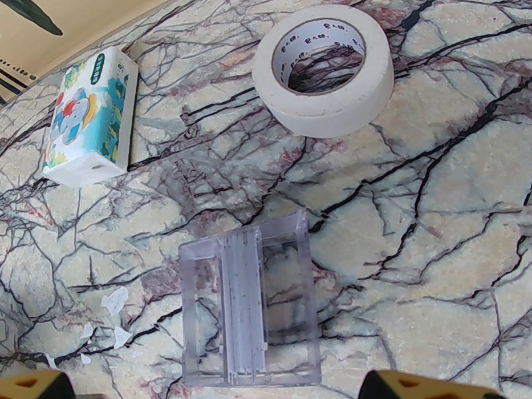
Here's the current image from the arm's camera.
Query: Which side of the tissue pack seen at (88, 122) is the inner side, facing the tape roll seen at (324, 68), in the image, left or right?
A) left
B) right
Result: B) right
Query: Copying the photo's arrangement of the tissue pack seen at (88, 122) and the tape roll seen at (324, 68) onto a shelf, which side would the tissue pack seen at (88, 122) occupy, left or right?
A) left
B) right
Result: A) left
